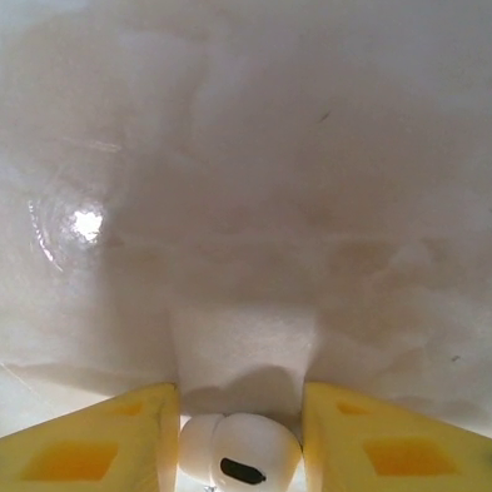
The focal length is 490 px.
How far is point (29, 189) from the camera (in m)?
0.075
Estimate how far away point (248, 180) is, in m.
0.072
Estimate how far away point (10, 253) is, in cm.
8.1
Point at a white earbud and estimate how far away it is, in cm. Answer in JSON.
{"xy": [242, 453], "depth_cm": 8.9}
